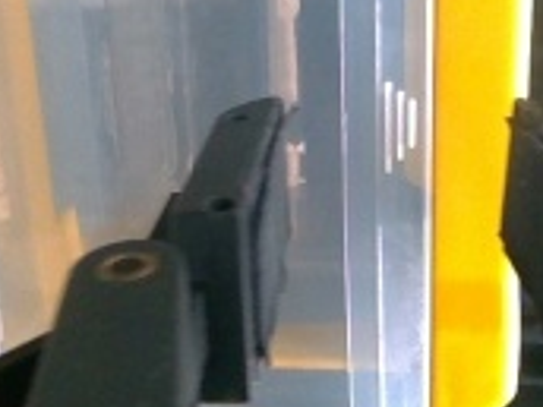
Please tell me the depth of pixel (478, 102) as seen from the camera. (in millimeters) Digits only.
122
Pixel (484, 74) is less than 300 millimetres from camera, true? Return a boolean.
True
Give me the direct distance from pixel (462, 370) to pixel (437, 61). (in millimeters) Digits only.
63
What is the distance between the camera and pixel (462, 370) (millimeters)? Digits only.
137
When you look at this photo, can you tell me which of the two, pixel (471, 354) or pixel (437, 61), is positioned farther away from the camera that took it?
pixel (471, 354)
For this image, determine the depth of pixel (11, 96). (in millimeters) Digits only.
144
